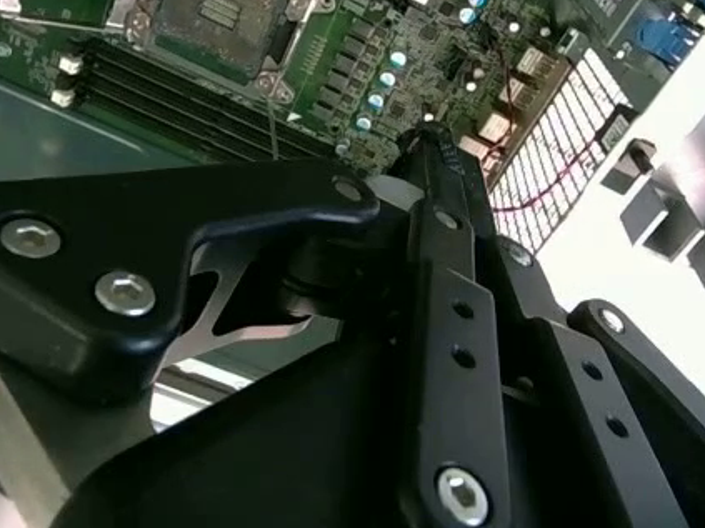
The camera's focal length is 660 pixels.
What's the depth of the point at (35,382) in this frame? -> 7.6 centimeters.
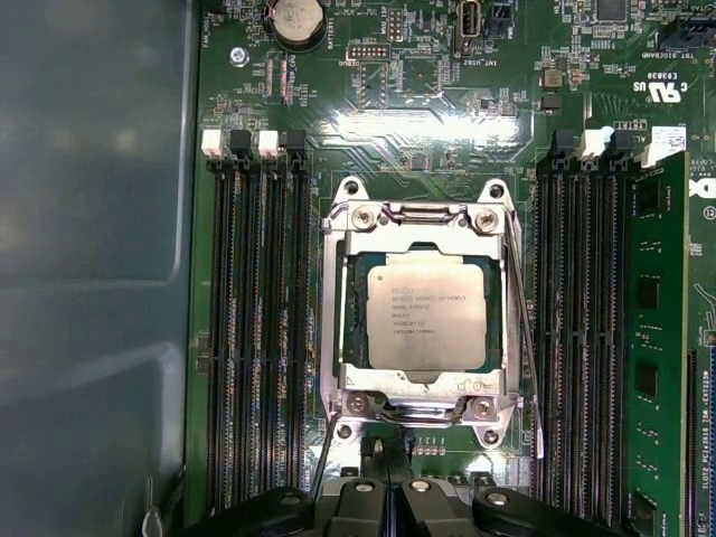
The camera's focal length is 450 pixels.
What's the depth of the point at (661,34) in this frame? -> 17.1 centimeters.
